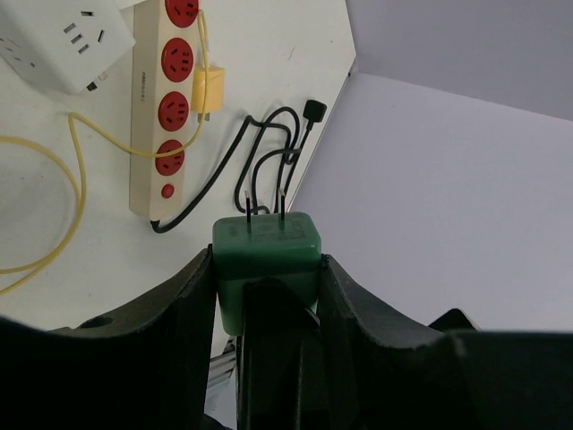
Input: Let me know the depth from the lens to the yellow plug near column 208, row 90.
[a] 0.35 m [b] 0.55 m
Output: [a]
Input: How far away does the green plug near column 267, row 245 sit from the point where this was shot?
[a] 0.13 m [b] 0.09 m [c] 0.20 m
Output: [a]
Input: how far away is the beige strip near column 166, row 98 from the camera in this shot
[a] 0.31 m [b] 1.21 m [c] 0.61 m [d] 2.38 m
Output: [a]
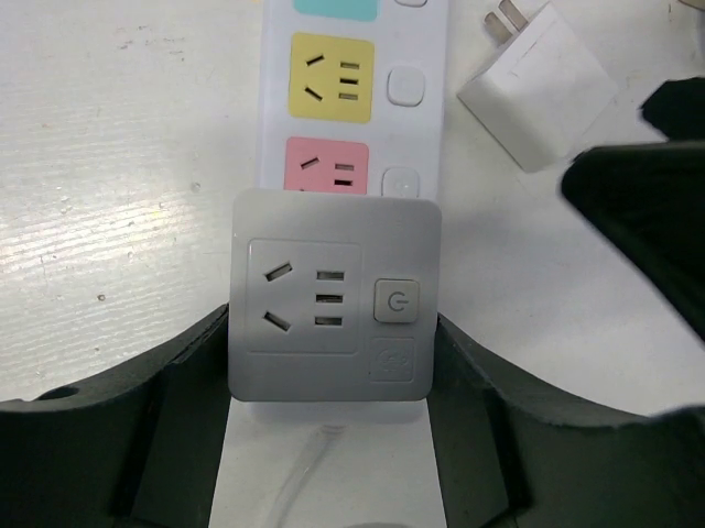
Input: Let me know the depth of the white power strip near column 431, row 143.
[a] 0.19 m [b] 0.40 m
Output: [a]
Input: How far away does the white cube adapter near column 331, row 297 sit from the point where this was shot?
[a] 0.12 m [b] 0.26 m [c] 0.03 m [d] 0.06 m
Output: [a]
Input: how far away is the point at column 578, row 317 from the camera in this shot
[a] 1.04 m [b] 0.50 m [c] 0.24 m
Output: [c]
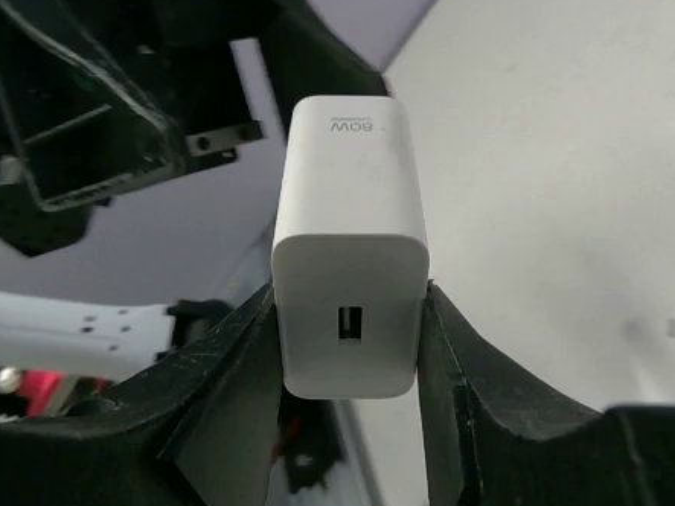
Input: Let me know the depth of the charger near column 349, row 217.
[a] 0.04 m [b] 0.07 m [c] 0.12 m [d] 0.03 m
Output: [c]
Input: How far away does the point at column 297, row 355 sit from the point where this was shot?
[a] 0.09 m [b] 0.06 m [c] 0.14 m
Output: [c]
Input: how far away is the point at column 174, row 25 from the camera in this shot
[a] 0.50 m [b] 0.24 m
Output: [b]
